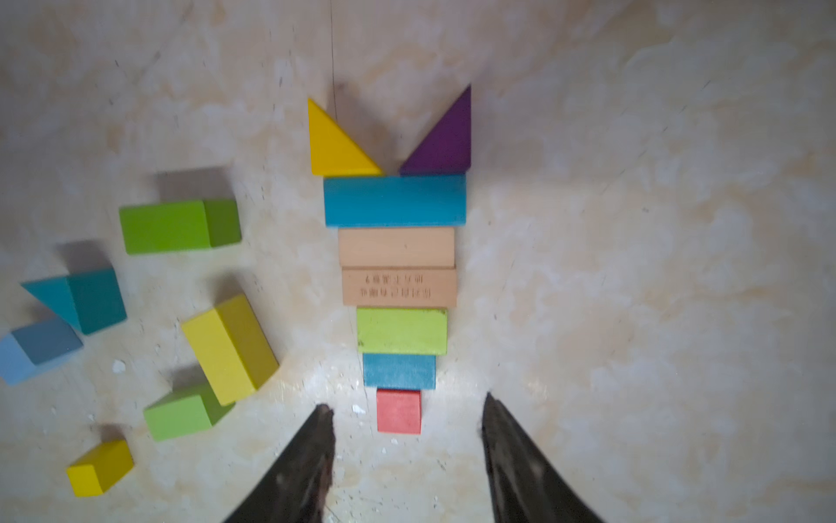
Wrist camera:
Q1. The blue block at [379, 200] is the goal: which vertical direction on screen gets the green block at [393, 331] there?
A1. Up

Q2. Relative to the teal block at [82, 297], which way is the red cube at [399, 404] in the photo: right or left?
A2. Right

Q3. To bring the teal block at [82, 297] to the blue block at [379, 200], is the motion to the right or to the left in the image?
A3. Right

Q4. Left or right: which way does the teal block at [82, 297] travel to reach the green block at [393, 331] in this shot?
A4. Right

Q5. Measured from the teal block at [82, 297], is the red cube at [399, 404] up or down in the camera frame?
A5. Down

